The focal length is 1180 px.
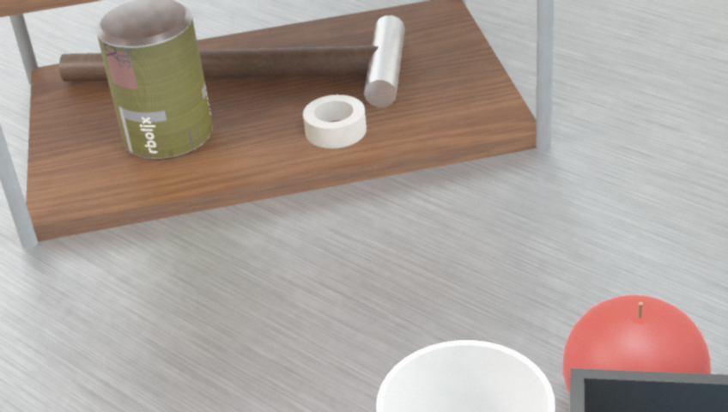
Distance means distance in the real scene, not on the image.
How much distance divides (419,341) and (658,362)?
0.587 ft

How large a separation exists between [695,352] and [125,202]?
0.448 metres

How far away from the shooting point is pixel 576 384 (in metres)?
0.568

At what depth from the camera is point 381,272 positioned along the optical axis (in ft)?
2.729

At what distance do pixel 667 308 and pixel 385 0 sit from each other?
22.71 inches

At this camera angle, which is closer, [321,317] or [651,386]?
[651,386]

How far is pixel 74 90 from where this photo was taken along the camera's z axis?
1.042 meters

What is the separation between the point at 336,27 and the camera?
1097 mm

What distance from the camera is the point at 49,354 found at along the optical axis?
792 mm

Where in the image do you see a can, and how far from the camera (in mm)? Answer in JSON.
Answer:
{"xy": [155, 78], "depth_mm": 893}

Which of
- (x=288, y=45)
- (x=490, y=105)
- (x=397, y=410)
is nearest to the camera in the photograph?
(x=397, y=410)

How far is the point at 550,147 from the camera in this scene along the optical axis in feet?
3.071

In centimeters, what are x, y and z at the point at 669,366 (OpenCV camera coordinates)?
(16.8, 8.8, 64.6)

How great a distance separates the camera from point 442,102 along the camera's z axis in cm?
97.7

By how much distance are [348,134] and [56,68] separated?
31.4 centimetres

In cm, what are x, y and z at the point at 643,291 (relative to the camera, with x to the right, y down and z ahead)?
(18.9, 5.8, 79.4)

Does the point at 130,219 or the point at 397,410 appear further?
the point at 130,219

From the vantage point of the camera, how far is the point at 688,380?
56.4cm
